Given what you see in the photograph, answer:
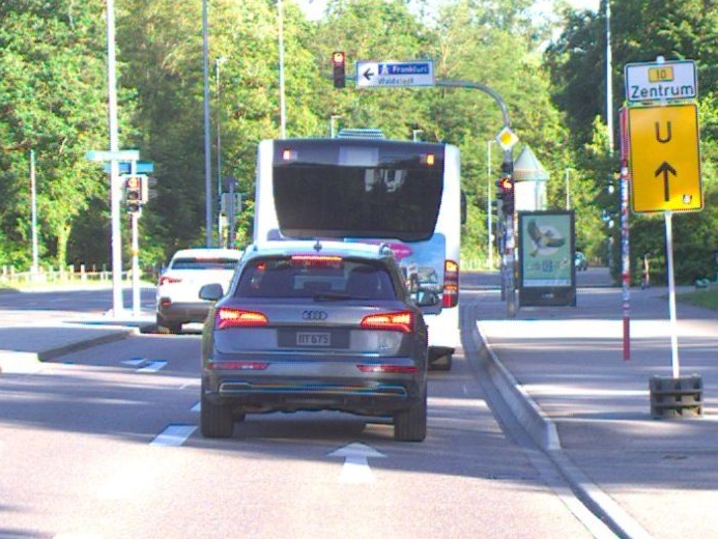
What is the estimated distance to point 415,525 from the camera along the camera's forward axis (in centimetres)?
2109

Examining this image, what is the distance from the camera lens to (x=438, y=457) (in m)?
27.9

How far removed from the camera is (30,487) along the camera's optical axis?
23.5 metres

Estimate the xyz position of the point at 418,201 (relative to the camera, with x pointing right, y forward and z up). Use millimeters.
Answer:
(710, 42949, 811)

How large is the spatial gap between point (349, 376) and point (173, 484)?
4.62m

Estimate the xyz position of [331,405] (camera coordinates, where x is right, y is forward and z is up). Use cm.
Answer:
(-22, 2848, -108)

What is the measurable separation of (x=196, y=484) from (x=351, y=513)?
2388mm

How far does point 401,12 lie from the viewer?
78901 millimetres

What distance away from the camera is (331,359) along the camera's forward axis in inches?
1120

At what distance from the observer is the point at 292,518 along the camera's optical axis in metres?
21.4

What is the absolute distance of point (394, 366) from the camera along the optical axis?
93.6 feet

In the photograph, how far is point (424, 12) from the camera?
3106 inches

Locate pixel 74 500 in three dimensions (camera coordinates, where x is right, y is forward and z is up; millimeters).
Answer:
(-1812, 22543, -1458)

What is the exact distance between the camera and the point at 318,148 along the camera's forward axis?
42846 mm
